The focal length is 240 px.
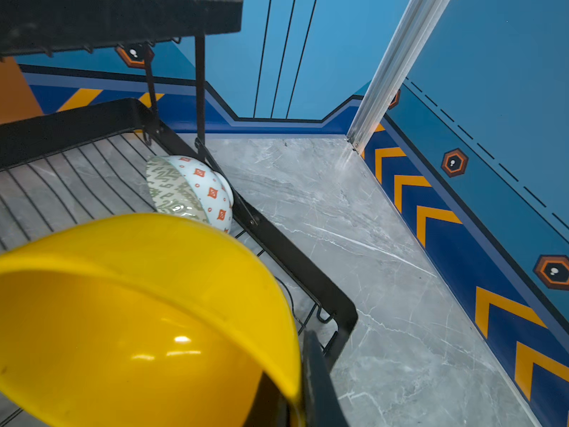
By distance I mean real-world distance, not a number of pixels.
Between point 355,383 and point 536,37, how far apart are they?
465mm

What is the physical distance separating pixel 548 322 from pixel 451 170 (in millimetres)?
241

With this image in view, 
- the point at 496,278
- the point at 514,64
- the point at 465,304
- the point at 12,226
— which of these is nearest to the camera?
the point at 12,226

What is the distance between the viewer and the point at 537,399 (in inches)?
13.25

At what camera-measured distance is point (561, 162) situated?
0.285 m

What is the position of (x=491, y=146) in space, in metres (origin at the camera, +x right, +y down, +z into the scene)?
(0.320, -0.096, 0.351)

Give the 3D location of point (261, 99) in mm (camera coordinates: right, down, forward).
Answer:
(-44, -208, 464)

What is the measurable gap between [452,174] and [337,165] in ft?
0.682

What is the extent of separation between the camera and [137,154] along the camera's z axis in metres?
0.376

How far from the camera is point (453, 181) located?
0.410 meters

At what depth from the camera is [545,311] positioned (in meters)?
0.316

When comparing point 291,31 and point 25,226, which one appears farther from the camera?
point 291,31

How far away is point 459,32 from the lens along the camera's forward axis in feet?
1.221

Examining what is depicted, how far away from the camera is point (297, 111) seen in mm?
511

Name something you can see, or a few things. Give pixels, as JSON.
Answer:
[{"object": "grey-green patterned bowl", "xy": [187, 192]}, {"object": "yellow bowl", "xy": [128, 313]}]

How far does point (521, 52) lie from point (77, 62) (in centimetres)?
61.0

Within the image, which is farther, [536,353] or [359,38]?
[359,38]

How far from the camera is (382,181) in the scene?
56.0cm
